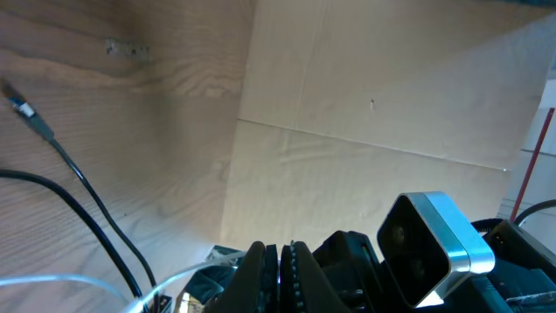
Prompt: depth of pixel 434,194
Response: 13.4 centimetres

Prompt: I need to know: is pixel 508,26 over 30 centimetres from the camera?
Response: yes

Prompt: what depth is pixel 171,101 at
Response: 43.5 centimetres

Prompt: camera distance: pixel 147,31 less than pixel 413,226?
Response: no

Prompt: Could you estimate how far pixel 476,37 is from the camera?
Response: 72.4 centimetres

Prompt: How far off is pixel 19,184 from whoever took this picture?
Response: 22.5 centimetres

